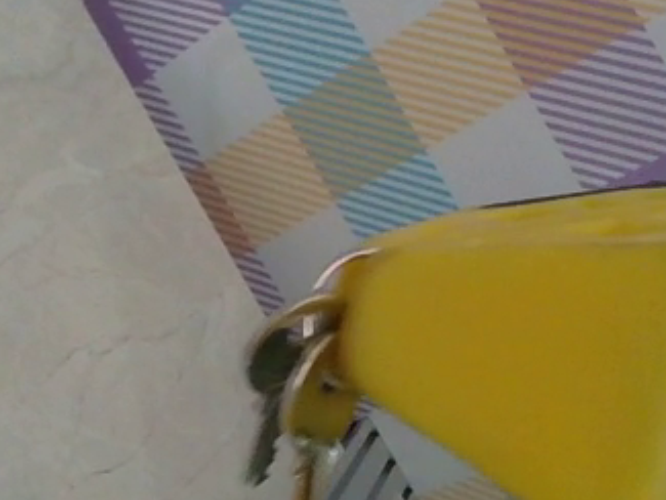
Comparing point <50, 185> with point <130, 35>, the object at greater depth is point <130, 35>.
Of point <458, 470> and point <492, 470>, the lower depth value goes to point <492, 470>.
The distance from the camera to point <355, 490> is 64.0 cm.
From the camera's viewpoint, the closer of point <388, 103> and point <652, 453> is point <652, 453>.
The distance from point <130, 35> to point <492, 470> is 67.8 cm.
